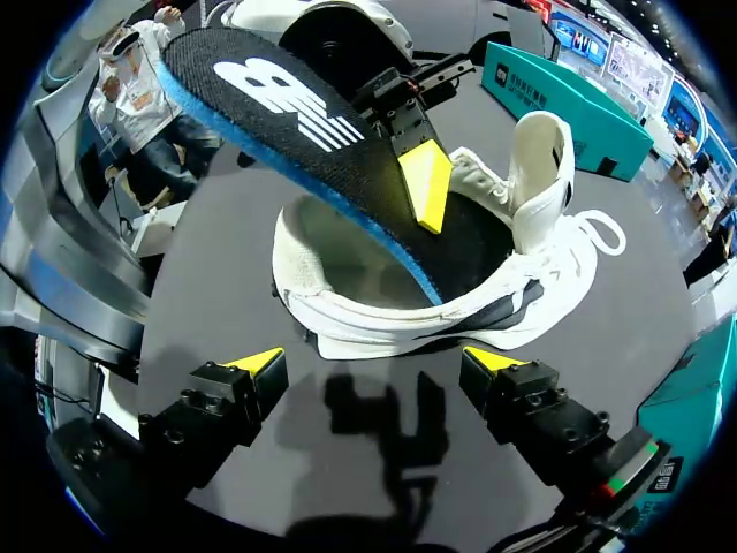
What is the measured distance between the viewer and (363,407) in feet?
0.560

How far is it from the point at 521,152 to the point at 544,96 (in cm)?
36.2

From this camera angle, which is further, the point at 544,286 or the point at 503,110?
the point at 503,110

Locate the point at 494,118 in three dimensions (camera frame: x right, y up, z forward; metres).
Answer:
(0.240, 0.292, 0.378)

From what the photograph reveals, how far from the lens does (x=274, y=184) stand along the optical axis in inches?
11.83

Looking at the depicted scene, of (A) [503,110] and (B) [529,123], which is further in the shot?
(A) [503,110]

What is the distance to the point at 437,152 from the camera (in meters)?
0.105

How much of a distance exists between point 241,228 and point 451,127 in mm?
361

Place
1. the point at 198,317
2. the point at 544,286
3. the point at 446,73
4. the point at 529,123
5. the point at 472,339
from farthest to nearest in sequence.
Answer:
the point at 198,317, the point at 472,339, the point at 544,286, the point at 446,73, the point at 529,123

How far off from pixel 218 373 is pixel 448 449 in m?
0.178

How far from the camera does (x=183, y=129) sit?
2.391 ft

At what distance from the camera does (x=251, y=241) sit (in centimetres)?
25.6

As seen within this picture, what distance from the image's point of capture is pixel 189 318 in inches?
8.34

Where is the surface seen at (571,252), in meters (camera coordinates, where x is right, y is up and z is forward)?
(0.158, 0.010, 0.148)

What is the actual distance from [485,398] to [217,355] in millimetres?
232

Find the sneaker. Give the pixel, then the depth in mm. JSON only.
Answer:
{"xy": [461, 311], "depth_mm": 110}

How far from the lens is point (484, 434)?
0.490 feet

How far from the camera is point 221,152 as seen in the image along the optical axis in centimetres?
36.8
